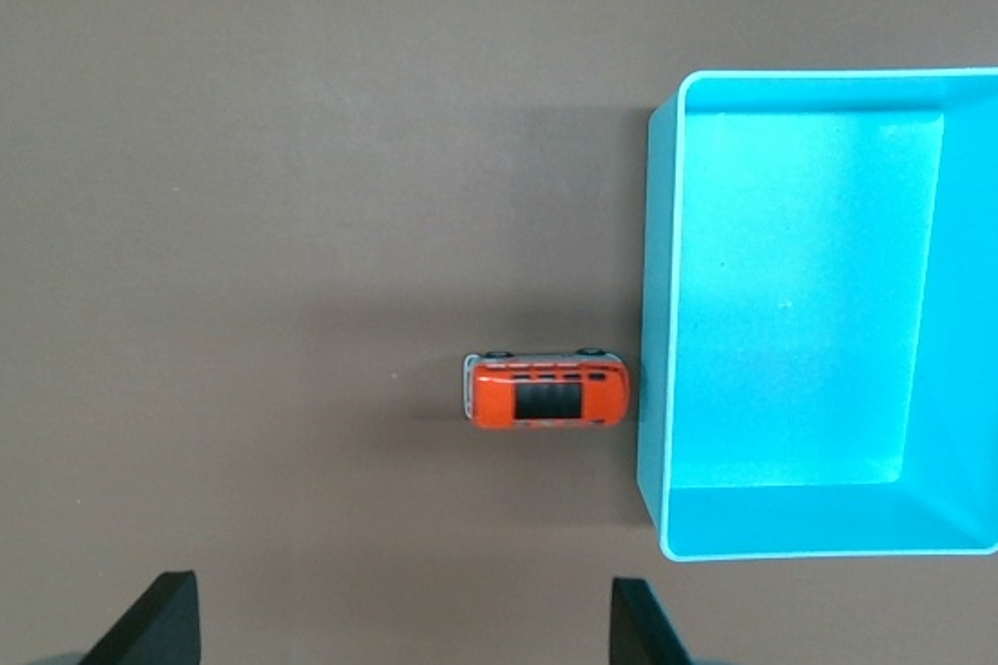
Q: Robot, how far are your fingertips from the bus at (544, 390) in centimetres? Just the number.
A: 34.6
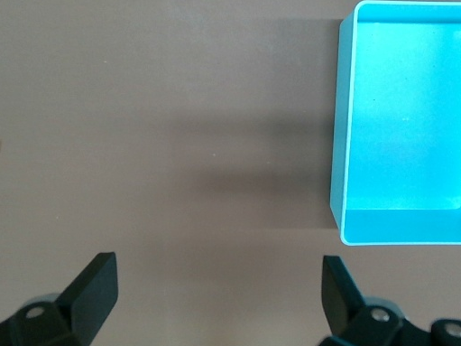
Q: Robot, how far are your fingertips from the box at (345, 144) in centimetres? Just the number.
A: 33.1
